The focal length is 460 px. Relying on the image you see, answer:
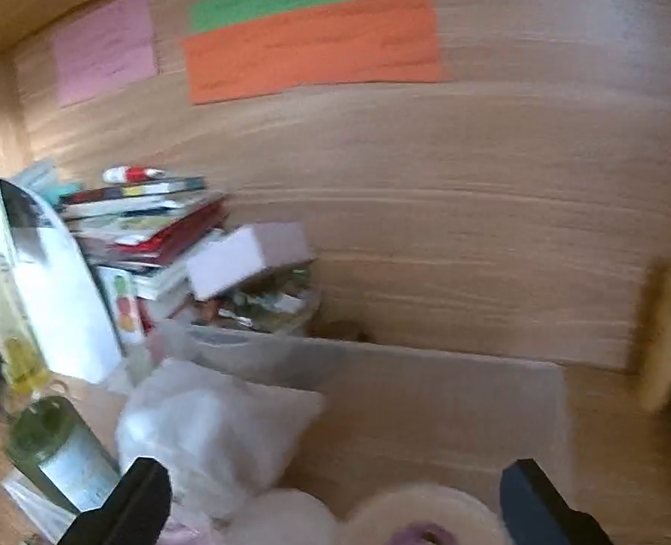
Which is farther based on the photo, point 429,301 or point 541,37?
point 429,301

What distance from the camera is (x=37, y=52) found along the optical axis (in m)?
0.40

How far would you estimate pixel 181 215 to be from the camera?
329 millimetres

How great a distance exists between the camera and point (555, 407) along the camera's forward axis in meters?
0.20

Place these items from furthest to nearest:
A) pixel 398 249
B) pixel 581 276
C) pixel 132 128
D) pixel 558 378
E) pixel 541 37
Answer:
pixel 132 128 → pixel 398 249 → pixel 581 276 → pixel 541 37 → pixel 558 378

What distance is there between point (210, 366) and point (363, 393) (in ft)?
0.36

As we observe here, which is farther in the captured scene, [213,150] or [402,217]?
[213,150]

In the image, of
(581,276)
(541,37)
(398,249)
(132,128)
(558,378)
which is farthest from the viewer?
(132,128)

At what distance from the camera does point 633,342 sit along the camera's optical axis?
0.30 metres

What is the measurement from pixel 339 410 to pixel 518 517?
20.0 centimetres

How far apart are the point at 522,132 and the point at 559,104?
3.3cm

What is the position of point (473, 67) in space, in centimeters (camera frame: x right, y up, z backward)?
(8.9, 13.8, -27.6)

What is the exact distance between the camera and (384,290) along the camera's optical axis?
0.37m

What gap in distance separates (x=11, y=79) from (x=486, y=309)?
0.57 meters

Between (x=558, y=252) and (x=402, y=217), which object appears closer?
(x=558, y=252)

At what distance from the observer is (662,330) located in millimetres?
250

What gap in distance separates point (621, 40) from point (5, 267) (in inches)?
20.38

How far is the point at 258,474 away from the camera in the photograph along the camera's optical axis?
0.22 meters

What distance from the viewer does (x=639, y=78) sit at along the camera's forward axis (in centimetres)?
23.1

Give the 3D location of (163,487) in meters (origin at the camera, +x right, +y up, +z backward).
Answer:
(-0.040, -0.049, -0.093)

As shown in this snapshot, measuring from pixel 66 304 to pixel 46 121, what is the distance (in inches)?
9.62

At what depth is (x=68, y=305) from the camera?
34.2 centimetres

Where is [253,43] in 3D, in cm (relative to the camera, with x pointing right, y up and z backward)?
(-6.2, 17.9, -32.4)
